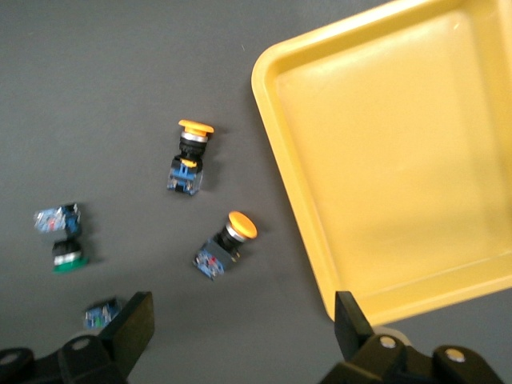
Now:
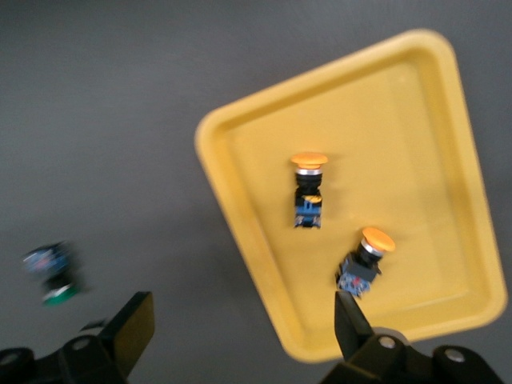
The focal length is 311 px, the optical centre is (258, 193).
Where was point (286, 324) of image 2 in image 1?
[330, 288]
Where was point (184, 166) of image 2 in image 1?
[229, 112]
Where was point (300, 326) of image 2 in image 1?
hidden
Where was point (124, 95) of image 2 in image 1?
[170, 33]
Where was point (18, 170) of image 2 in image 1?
[36, 114]
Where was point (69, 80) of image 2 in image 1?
[110, 14]
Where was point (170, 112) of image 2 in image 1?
[219, 53]
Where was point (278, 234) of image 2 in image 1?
[325, 188]
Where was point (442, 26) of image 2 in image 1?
out of view
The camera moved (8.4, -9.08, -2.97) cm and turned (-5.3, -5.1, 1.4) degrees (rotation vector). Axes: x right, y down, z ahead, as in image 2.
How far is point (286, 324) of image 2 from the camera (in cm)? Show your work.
Same point in image 1: (330, 288)
Lens distortion: small
With the camera's turn undone = (330, 288) rotated by (5.3, 5.1, -1.4) degrees = (360, 257)
Disparity in x = 360 − 286 = 74 px
Pixels from centre = 360 − 258 = 102 px
Depth = (focal length × move right − pixels from centre × move ahead) / disparity = (311 × 8.4 − 102 × (-2.97)) / 74 = (2612.4 − (-302.94)) / 74 = 2915.34 / 74 = 39.4 cm
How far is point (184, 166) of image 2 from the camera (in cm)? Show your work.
Same point in image 1: (229, 112)
Lens distortion: small
With the camera's turn undone = (229, 112) rotated by (5.3, 5.1, -1.4) degrees = (254, 81)
Disparity in y = 81 − 166 = -85 px
Pixels from centre = 81 − 193 = -112 px
Depth = (focal length × move down − pixels from centre × move ahead) / disparity = (311 × (-9.08) − (-112) × (-2.97)) / (-85) = (-2823.88 − 332.64) / (-85) = -3156.52 / (-85) = 37.1 cm
